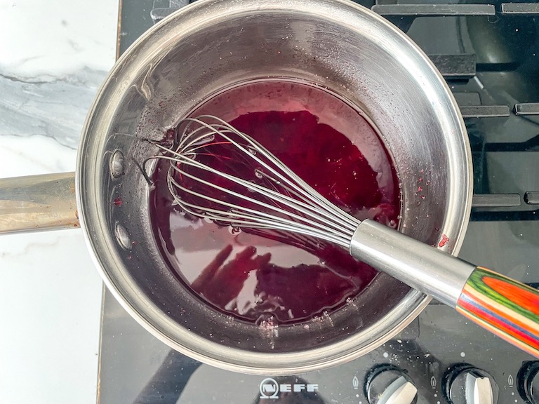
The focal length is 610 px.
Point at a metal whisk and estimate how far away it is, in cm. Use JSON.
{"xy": [247, 195], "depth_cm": 38.1}
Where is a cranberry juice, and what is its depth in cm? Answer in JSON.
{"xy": [268, 261], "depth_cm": 37.2}
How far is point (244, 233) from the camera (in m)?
0.375
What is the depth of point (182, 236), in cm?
37.8
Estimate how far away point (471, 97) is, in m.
0.369
